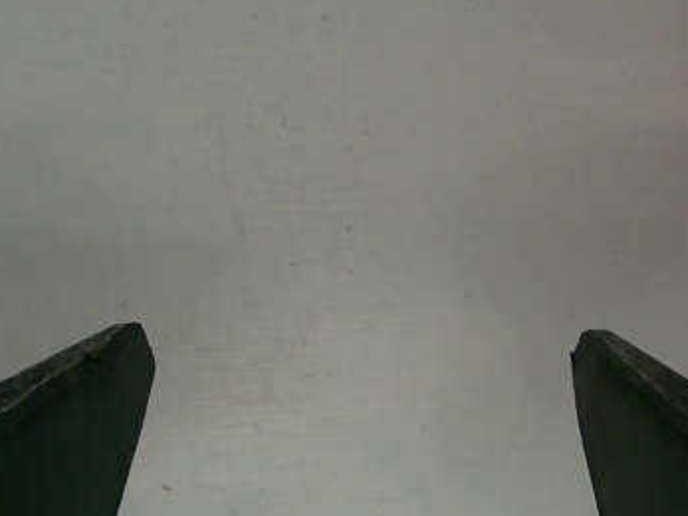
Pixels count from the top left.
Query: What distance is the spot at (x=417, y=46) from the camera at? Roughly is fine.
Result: 0.43 m
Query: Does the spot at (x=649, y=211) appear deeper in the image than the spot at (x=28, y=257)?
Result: yes
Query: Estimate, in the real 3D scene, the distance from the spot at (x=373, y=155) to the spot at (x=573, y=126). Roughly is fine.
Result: 0.13 m
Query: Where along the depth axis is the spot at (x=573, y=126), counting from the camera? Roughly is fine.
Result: 0.44 m
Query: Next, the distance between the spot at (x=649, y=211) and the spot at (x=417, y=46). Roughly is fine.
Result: 0.16 m
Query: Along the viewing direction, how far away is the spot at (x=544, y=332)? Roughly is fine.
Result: 0.40 m
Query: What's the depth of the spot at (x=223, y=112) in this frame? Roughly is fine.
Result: 0.39 m
